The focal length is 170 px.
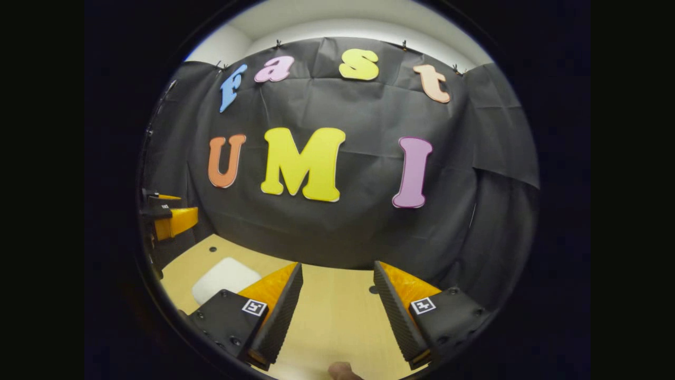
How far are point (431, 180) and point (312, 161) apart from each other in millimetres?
473

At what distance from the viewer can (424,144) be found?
1.859ft

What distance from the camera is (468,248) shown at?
2.189 ft

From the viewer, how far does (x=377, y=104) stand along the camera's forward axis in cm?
55.5

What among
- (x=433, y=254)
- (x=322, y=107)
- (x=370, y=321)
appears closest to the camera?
(x=370, y=321)

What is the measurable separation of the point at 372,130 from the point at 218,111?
0.795 meters

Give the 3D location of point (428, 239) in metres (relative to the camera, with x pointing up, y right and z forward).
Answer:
(-0.171, 0.420, 0.675)

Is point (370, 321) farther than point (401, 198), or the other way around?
point (401, 198)

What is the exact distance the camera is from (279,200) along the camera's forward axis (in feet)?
2.218

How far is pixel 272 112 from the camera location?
0.607 m

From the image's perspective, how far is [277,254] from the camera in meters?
0.761

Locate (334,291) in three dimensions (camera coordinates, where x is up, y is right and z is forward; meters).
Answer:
(-0.373, 0.002, 0.595)

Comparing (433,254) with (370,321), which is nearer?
(370,321)

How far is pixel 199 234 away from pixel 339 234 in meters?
0.835

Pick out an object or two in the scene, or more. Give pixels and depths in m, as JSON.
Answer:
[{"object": "suitcase", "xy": [225, 277], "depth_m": 0.523}]

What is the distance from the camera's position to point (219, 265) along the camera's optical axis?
0.588m

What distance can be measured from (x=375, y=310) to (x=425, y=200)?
1.693 ft

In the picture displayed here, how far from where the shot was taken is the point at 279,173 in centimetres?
65.5
